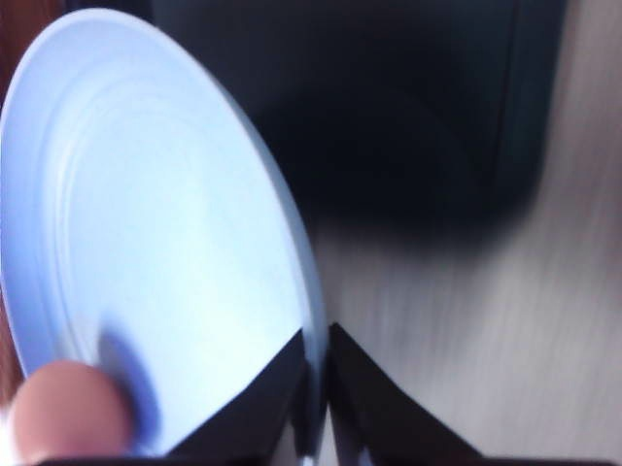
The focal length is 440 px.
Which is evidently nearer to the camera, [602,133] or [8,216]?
[602,133]

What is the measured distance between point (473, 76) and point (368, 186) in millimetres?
52

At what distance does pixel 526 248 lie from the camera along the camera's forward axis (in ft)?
0.470

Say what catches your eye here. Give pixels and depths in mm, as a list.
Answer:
- light-blue plate (146,243): 173 mm
- black tray (389,97): 157 mm
- pinkish-brown egg (67,412): 177 mm

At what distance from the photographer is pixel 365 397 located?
0.083m

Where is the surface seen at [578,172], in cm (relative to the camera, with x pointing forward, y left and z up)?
(13.2, -7.8, 1.8)

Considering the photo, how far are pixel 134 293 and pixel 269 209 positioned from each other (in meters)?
0.115

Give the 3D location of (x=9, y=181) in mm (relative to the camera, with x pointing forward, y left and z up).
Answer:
(198, 139, 23)

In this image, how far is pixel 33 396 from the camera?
0.179 m

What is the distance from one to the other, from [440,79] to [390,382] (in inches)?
4.01

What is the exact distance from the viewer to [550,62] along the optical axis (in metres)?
0.126

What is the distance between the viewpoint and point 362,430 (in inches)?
2.83

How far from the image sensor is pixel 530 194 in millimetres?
137

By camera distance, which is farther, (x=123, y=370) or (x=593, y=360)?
(x=123, y=370)

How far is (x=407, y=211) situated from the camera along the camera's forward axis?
16.0 centimetres

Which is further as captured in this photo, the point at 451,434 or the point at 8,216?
the point at 8,216

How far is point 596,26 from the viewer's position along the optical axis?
0.408 ft

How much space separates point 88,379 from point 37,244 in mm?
70
